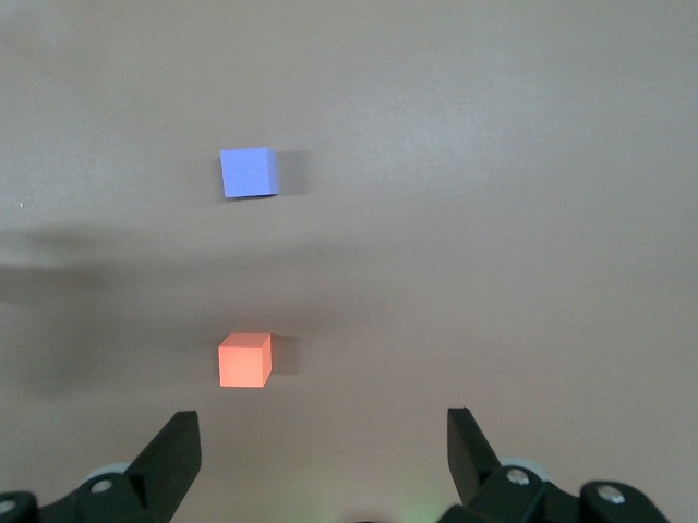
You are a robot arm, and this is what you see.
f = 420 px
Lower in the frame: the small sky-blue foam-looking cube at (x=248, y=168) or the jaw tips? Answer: The jaw tips are lower in the frame.
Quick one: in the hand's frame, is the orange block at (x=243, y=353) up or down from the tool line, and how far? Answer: The gripper should go 11 cm down.
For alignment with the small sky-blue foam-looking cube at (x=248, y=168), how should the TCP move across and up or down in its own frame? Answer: Shift 12 cm left and 14 cm up.
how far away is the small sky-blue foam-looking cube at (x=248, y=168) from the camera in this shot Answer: Close to 54 cm.
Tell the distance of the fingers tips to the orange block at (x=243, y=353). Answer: About 45 cm straight-line.
